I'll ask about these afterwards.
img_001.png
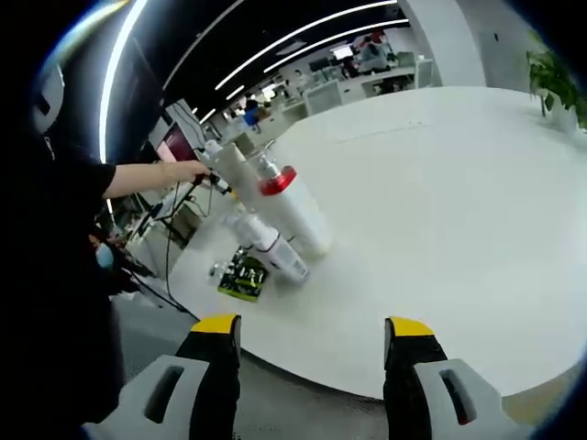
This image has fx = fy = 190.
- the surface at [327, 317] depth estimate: 20.5 centimeters
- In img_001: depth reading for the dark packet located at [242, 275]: 32.1 centimeters
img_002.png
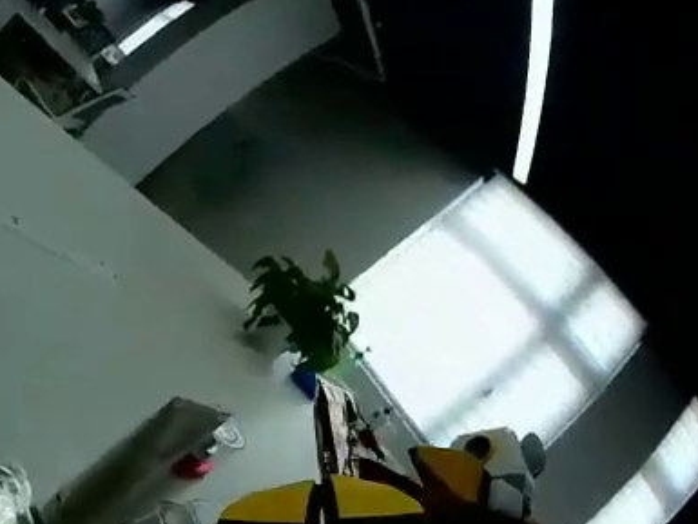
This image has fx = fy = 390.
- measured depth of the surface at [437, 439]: 226.8 centimeters
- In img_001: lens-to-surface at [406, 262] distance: 20.4 centimeters
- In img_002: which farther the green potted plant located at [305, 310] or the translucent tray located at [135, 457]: the green potted plant
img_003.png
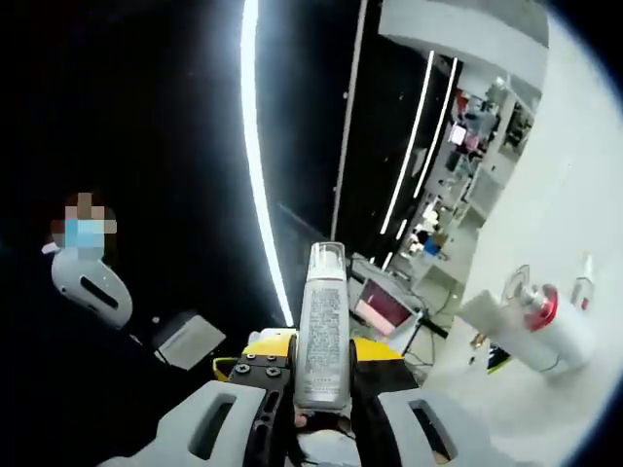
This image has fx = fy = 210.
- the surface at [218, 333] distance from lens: 256.3 centimeters
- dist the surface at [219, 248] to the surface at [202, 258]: 25.7 centimeters
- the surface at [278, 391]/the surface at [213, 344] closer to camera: the surface at [278, 391]
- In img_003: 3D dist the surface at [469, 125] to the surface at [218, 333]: 580.2 centimeters
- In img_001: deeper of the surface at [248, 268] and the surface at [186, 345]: the surface at [248, 268]
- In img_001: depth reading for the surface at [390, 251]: 22.6 centimeters
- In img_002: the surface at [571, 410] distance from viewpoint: 213.7 centimeters
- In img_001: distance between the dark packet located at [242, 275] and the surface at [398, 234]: 25.9 centimeters
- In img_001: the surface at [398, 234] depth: 23.7 centimeters
